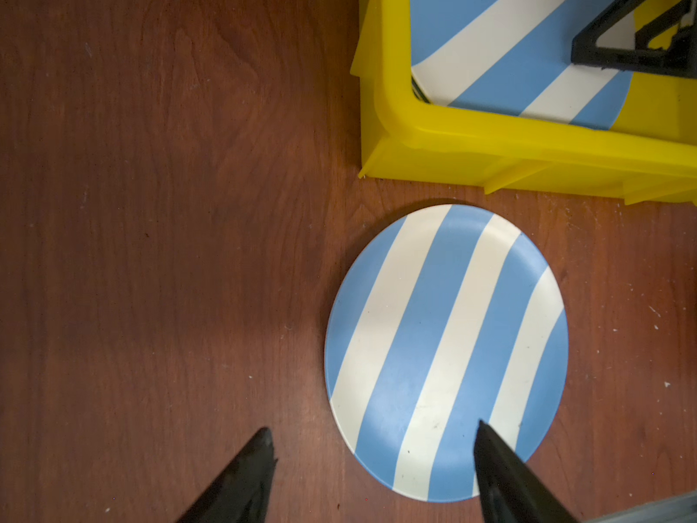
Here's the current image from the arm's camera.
How far in front of the tool tip does the blue-white striped plate @ column 448, row 338 sit along the tool axis, ignoring sideways offset? Reply in plain English.
Answer: I'd say 11.7 cm.
Relative to the gripper, how far over to the left or right is the blue-white striped plate @ column 448, row 338? Reply in plain English.
Answer: 5.8 cm right, roughly.
